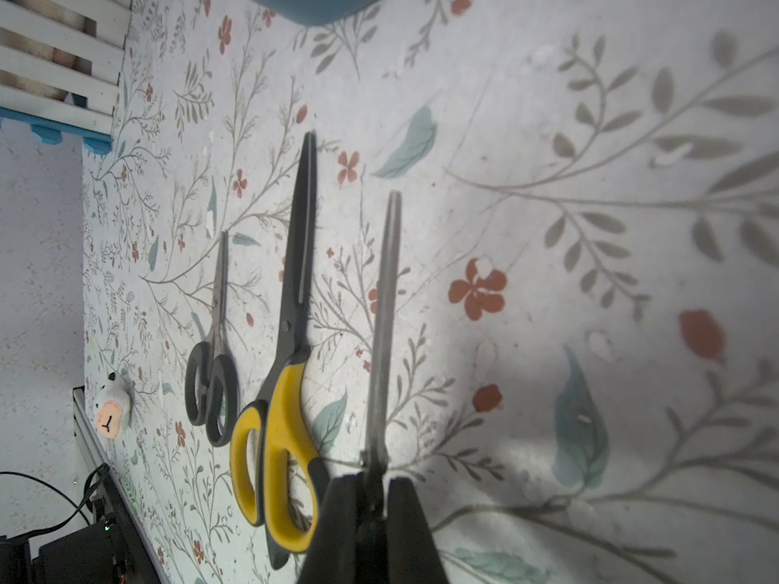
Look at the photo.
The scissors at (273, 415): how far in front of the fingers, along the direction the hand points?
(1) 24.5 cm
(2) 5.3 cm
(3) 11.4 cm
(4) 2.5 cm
(2) 5.3 cm
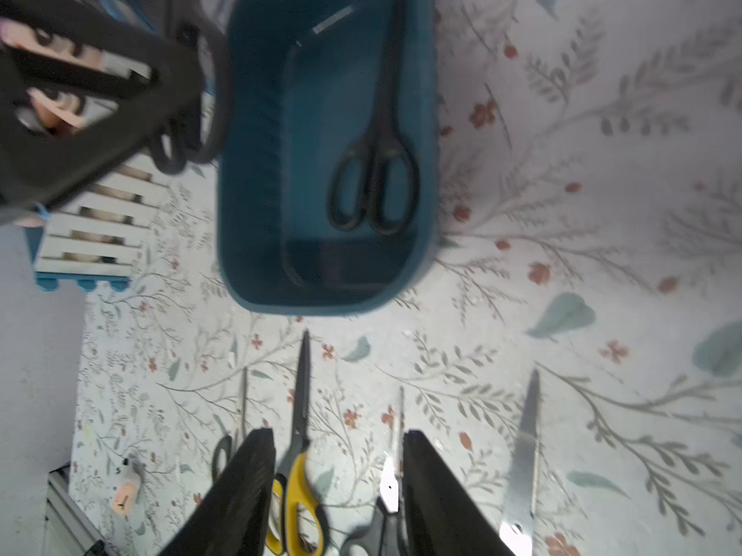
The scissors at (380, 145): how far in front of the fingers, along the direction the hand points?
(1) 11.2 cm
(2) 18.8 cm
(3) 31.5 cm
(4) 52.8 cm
(2) 18.8 cm
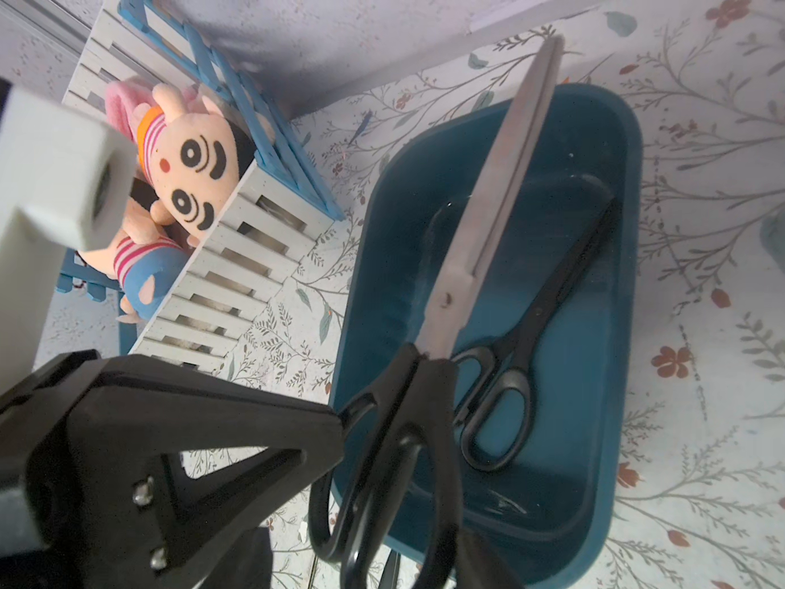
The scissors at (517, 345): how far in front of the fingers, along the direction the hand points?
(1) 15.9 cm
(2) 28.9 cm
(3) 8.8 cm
(1) 15.9 cm
